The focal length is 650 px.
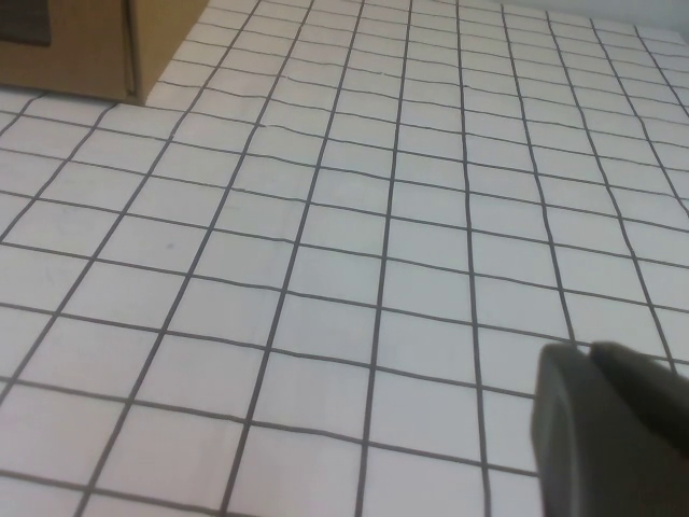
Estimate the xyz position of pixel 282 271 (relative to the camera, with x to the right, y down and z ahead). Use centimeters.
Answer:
(-2.8, 0.3, 33.4)

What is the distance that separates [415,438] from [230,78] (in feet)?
1.088

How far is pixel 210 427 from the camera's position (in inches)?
10.20

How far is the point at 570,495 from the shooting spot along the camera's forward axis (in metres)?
0.099

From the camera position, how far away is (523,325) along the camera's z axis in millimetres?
325

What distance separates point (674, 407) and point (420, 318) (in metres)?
0.230

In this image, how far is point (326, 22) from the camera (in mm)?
608

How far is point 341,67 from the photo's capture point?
535 mm

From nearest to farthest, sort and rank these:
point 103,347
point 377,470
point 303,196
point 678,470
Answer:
point 678,470, point 377,470, point 103,347, point 303,196

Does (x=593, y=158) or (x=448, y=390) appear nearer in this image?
(x=448, y=390)

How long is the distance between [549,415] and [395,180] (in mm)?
314

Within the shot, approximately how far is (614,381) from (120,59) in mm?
399

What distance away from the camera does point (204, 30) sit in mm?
558

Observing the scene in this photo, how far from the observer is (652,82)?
0.592 meters

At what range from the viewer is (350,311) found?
0.318 metres

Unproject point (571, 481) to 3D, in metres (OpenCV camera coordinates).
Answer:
(0.035, 0.033, 0.098)

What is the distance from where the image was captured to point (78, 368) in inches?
10.76

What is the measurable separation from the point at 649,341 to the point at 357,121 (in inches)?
9.60

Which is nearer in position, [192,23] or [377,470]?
[377,470]

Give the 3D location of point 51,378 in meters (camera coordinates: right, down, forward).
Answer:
(-0.117, 0.046, 0.268)

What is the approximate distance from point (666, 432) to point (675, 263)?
1.112 ft

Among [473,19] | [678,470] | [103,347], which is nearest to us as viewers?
[678,470]

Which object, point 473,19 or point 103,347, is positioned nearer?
point 103,347
